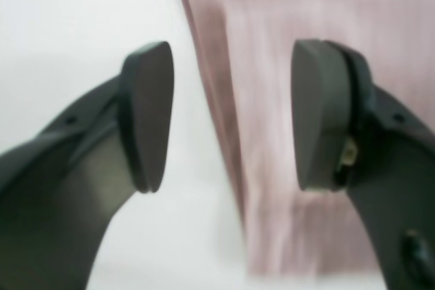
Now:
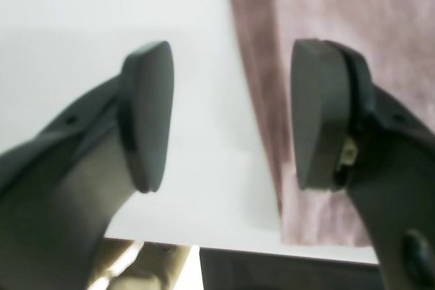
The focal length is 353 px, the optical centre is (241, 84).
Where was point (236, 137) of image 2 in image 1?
[202, 172]
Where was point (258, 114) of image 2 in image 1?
[222, 149]
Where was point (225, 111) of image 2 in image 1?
[192, 147]
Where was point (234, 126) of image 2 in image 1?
[200, 161]
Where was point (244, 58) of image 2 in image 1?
[206, 97]
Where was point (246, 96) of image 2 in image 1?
[209, 132]
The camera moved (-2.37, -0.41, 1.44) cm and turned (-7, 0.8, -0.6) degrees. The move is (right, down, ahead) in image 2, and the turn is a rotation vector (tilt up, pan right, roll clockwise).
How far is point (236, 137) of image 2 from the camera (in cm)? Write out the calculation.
In image 1: (202, 172)
Lens distortion: small
Corrected for the turn = (202, 172) rotated by (7, -0.8, 0.6) degrees = (197, 127)
Shift in x = 197 - 236 = -39 px
Pixels from centre = 197 - 241 = -44 px
Depth = (focal length × move right - pixels from centre × move ahead) / shift = (353 × (-2.37) - (-44) × 1.44) / (-39) = (-836.61 - (-63.36)) / (-39) = -773.25 / (-39) = 19.8 cm
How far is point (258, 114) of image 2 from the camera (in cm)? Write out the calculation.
In image 1: (222, 149)
Lens distortion: small
Corrected for the turn = (222, 149) rotated by (7, -0.8, 0.6) degrees = (217, 105)
Shift in x = 217 - 258 = -41 px
Pixels from centre = 217 - 241 = -24 px
Depth = (focal length × move right - pixels from centre × move ahead) / shift = (353 × (-2.37) - (-24) × 1.44) / (-41) = (-836.61 - (-34.56)) / (-41) = -802.05 / (-41) = 19.6 cm
